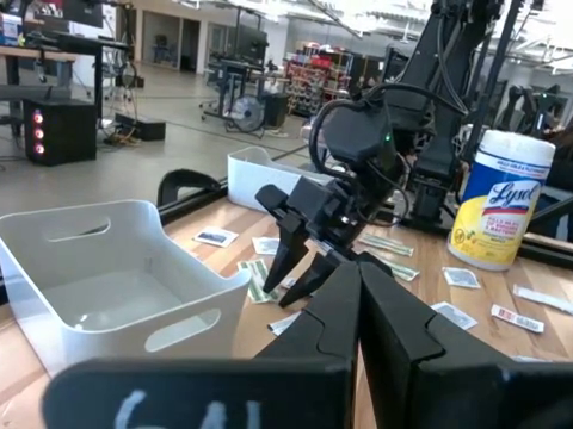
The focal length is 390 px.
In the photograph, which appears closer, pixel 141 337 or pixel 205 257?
pixel 141 337

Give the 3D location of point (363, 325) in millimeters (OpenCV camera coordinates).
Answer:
(18, 26, 87)

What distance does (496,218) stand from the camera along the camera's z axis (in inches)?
22.23

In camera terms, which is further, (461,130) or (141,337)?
(461,130)

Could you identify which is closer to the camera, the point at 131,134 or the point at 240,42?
the point at 131,134

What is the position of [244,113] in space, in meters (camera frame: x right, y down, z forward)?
(-0.482, -1.182, 4.637)

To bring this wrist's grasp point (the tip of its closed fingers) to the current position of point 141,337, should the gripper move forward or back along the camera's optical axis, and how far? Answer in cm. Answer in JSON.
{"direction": "forward", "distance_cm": 15.0}

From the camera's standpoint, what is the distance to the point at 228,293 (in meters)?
0.310

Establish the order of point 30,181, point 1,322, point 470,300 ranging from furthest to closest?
1. point 30,181
2. point 470,300
3. point 1,322

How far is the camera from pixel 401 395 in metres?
0.065

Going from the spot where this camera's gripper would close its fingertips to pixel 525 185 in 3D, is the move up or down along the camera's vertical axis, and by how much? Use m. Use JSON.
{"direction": "up", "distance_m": 0.064}

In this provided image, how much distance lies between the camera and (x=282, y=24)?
4.620m

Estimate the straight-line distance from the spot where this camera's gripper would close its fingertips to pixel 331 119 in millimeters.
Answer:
300

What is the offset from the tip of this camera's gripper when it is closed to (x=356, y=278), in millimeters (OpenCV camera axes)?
(-5, -5, -16)

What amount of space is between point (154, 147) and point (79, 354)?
4134mm

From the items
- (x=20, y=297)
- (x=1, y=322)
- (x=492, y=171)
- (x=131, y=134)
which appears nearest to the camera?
(x=20, y=297)

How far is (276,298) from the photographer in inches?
17.30

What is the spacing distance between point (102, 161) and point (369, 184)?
352.7 centimetres

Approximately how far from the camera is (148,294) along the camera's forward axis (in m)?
0.408

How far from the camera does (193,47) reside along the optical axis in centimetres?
509.6

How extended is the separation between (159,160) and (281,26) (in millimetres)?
2233

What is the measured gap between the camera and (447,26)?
0.453m

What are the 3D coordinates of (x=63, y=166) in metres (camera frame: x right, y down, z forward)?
(-1.756, -0.383, 3.266)

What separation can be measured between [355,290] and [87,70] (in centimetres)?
422.4

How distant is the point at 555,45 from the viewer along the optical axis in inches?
146.28

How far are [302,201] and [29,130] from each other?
3484 mm

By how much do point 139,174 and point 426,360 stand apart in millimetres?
3486
